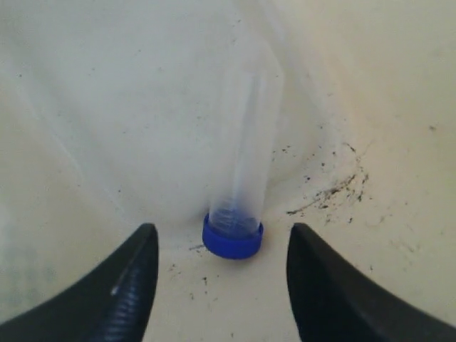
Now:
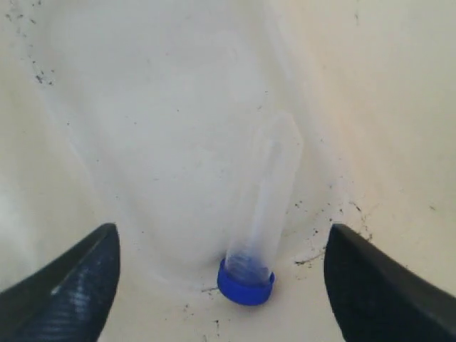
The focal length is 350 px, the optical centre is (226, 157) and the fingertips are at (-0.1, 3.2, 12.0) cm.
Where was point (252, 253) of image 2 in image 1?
[237, 205]
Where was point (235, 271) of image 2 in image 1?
[221, 225]
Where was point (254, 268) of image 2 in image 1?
[241, 220]
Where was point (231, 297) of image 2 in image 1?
[218, 253]
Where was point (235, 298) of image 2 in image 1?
[223, 253]
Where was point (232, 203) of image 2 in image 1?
[211, 153]
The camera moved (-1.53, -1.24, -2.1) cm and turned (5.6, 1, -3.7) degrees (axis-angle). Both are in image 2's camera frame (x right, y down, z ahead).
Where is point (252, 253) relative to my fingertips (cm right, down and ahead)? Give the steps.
Match in image 1: (237, 205)
Lens distortion: small
Without the rotation = (237, 205) rotated by (-5.6, -1, 3.7) degrees = (227, 241)
Parallax in x = 227 - 252 = -25 px
Pixels from centre = 227 - 226 = 1 px
Depth = (focal length * move right - pixels from centre * move ahead) / parallax = (350 * (-1.53) - 1 * (-2.1)) / (-25) = (-535.5 - (-2.1)) / (-25) = -533.4 / (-25) = 21.3 cm
Right of the camera = (x - centre x) * depth / focal length = (252 - 226) * 21.3 / 350 = 1.6 cm
Down from the camera = (y - centre y) * depth / focal length = (253 - 157) * 21.3 / 350 = 5.8 cm
Offset = (right, down, depth) - fingertips = (1.6, 5.8, 21.3) - (-0.1, 3.2, 12.0) = (1.7, 2.6, 9.3) cm
Would the fingertips close on that exact spot? no
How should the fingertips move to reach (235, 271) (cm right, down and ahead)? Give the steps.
Match in image 1: (221, 225)
Lens distortion: small
Without the rotation = (221, 225) rotated by (-5.6, -1, 3.7) degrees = (209, 261)
Parallax in x = 209 - 235 = -26 px
Pixels from centre = 209 - 226 = -17 px
Depth = (focal length * move right - pixels from centre * move ahead) / parallax = (350 * (-1.53) - (-17) * (-2.1)) / (-26) = (-535.5 - 35.7) / (-26) = -571.2 / (-26) = 22.0 cm
Right of the camera = (x - centre x) * depth / focal length = (235 - 226) * 22.0 / 350 = 0.6 cm
Down from the camera = (y - centre y) * depth / focal length = (271 - 157) * 22.0 / 350 = 7.2 cm
Offset = (right, down, depth) - fingertips = (0.6, 7.2, 22.0) - (-0.1, 3.2, 12.0) = (0.7, 4.0, 10.0) cm
Would the fingertips close on that exact spot? no
